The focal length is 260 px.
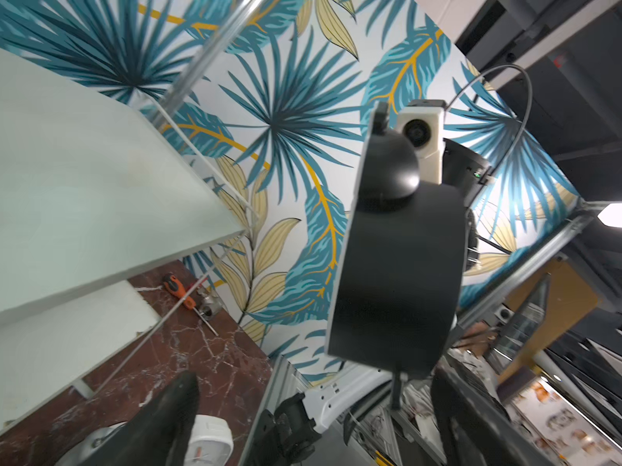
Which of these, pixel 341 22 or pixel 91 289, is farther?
pixel 341 22

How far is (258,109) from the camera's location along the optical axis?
75.4 centimetres

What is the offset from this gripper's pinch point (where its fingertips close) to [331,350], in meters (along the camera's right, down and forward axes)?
(0.007, -0.005, 0.011)

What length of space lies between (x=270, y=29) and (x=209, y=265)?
26.42 inches

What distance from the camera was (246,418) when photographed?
0.574m

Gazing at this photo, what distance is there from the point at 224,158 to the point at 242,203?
13.4 centimetres

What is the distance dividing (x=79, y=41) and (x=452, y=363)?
1123mm

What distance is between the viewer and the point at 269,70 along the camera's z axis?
0.740m

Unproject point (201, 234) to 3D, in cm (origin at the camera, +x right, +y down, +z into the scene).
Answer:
(-10.2, 0.2, 24.6)

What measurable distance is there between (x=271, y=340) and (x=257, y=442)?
1.048ft

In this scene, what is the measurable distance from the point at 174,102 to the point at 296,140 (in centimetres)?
37.1

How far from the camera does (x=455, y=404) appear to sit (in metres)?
0.079

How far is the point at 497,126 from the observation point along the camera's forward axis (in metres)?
0.694

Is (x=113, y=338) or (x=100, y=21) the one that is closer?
(x=113, y=338)

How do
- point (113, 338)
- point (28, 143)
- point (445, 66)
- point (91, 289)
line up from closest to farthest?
point (91, 289)
point (28, 143)
point (113, 338)
point (445, 66)

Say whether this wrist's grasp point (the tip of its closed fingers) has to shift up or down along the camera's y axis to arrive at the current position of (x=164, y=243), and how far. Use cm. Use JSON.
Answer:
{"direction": "up", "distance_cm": 4.3}

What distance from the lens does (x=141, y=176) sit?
23.2 centimetres

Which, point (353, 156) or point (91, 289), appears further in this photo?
point (353, 156)

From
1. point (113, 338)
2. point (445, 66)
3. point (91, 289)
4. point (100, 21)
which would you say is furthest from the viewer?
point (445, 66)

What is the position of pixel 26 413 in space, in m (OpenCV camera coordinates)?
(-0.226, 0.135, 0.210)

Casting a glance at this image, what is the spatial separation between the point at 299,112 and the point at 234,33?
0.274 m

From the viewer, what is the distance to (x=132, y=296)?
0.358m

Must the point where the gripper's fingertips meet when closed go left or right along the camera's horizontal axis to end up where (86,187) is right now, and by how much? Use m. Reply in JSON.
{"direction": "left", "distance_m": 0.145}

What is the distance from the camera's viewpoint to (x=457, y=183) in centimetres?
26.3

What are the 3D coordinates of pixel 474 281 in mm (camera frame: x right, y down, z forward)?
(474, 132, 751)

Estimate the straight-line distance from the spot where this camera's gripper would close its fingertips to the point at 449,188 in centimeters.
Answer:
8.9

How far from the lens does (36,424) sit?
12.97 inches
